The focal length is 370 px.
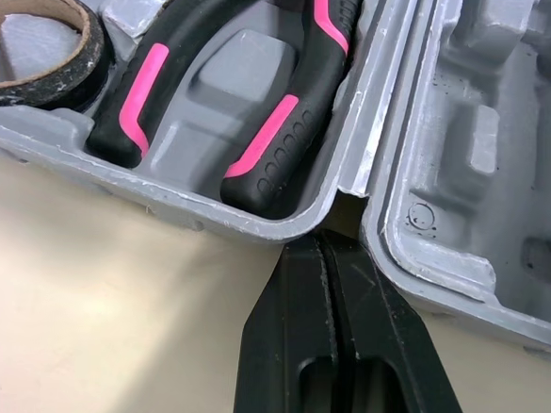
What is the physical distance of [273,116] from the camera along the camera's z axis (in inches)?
3.56

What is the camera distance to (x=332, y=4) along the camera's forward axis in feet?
0.344

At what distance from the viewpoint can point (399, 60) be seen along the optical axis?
9.8 centimetres

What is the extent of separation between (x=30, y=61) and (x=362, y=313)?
0.339ft

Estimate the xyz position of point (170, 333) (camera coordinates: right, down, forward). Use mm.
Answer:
(-25, 30, 88)

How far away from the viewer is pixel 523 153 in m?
0.107

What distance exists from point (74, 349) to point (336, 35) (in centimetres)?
10.3

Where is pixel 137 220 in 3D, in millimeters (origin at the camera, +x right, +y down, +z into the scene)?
(-36, 4, 97)

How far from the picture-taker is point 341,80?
3.92 inches

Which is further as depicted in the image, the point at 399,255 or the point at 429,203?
the point at 429,203

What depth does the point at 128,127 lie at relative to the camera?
0.283 feet

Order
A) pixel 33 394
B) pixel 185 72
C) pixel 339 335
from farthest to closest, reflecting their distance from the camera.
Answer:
pixel 185 72
pixel 33 394
pixel 339 335

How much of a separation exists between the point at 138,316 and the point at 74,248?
0.024 m

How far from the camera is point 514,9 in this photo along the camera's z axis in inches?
4.49

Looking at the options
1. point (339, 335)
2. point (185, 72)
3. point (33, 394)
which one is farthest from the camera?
point (185, 72)

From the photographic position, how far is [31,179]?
9.9cm

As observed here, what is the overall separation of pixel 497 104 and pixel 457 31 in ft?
0.089

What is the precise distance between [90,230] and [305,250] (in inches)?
2.20

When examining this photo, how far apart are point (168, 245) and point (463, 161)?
81 mm

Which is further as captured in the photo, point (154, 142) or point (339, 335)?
point (154, 142)

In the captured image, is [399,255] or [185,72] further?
[185,72]

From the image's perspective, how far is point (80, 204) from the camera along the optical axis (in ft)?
0.320

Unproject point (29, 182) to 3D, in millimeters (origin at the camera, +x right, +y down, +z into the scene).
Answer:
(-65, -6, 99)
